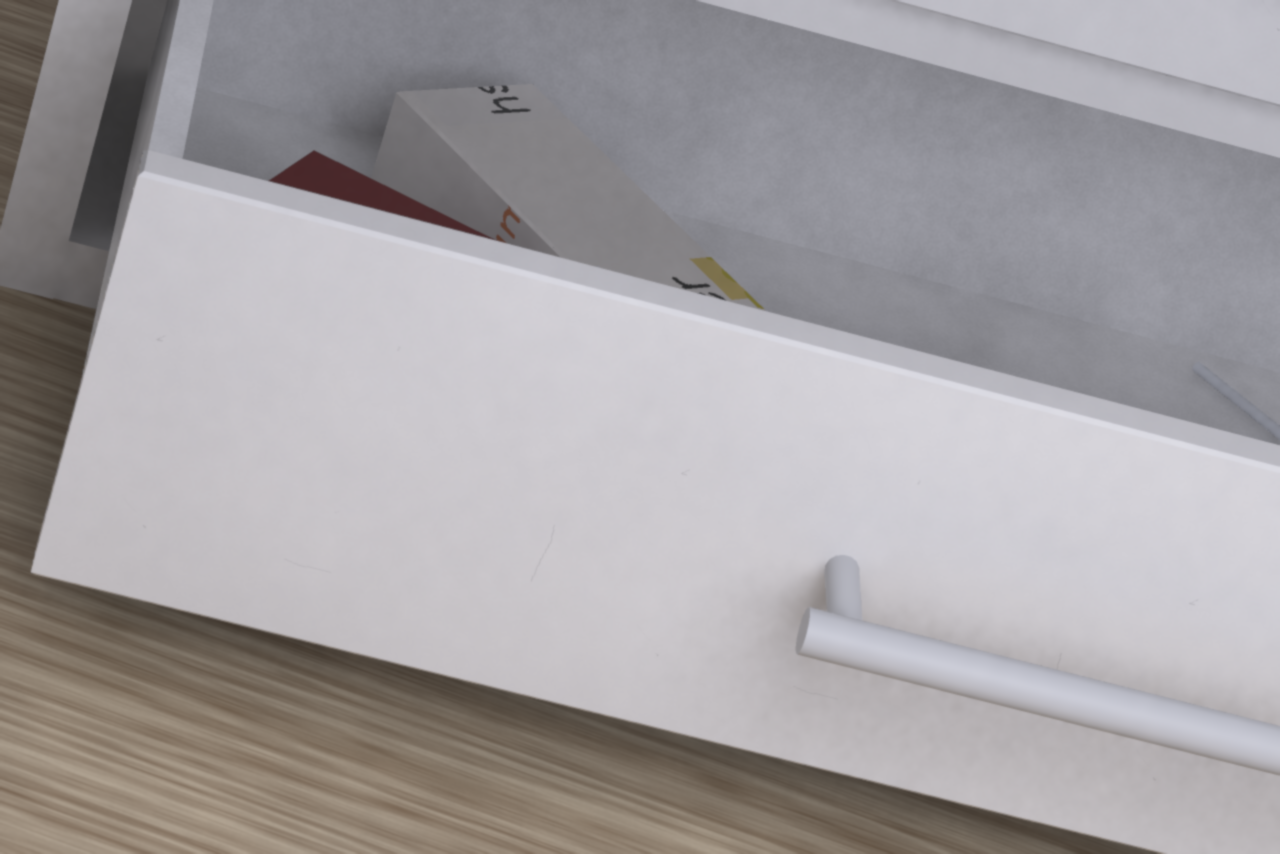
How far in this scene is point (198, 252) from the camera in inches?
41.16

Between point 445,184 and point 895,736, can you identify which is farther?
point 445,184

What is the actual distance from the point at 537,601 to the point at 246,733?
0.241 ft

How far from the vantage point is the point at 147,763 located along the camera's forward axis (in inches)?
42.21

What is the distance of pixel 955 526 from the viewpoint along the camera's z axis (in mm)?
1080

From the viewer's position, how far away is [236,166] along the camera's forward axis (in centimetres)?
127.7

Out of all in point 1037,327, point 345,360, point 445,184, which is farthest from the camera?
point 1037,327

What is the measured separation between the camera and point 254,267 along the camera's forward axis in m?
1.047

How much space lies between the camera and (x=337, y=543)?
42.65 inches

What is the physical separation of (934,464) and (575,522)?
3.25 inches

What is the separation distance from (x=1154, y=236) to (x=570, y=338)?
319mm

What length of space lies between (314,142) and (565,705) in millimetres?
252

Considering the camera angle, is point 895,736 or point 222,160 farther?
point 222,160

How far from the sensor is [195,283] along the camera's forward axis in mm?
1049

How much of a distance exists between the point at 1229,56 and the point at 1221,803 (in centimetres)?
19.1

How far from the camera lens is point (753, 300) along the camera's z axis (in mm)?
1217

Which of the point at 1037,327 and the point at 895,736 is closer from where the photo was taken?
the point at 895,736

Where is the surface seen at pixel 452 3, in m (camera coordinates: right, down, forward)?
(-0.051, -0.115, 1.296)

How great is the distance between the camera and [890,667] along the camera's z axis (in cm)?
105.7

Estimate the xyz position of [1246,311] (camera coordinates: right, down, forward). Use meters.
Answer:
(0.171, -0.033, 1.343)

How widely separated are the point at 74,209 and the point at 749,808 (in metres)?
0.243

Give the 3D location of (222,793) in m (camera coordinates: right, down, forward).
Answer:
(-0.094, 0.082, 1.071)

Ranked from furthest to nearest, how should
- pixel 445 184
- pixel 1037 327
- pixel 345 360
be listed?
pixel 1037 327, pixel 445 184, pixel 345 360
